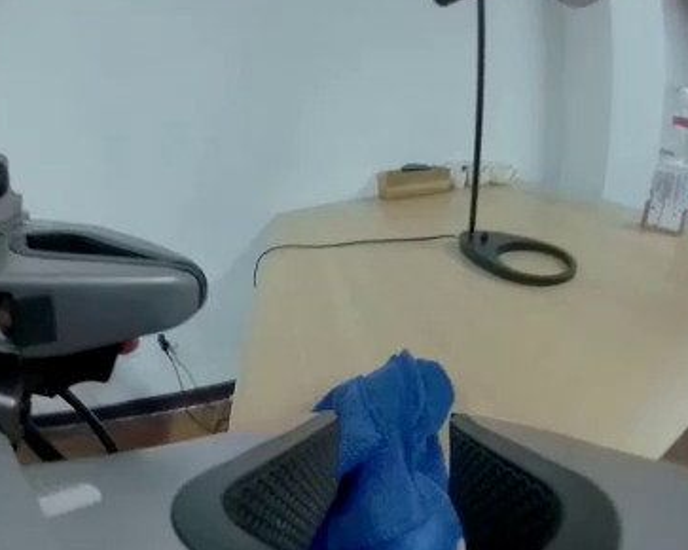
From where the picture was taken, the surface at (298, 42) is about 30 inches away.
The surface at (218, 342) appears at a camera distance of 46 inches.
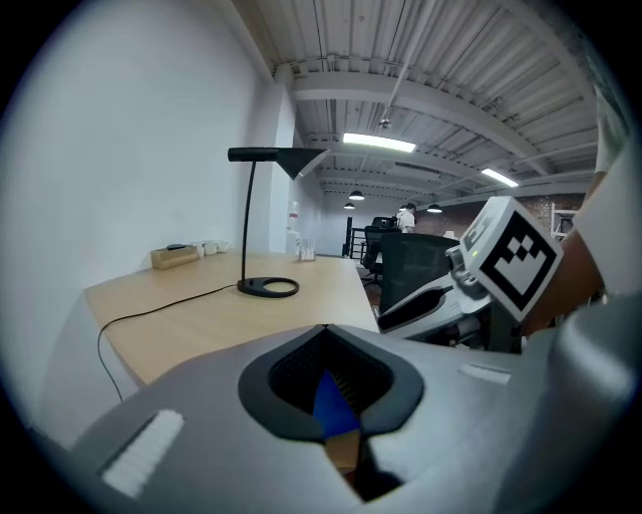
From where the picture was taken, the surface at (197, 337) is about 9 inches away.
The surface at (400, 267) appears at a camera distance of 26 inches.
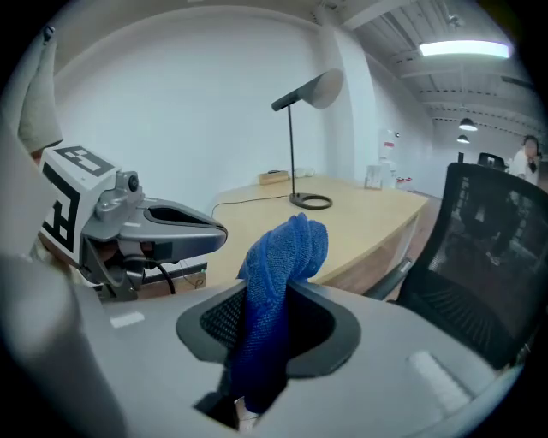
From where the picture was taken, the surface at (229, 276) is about 9 inches away.
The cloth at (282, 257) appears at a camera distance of 4 inches.
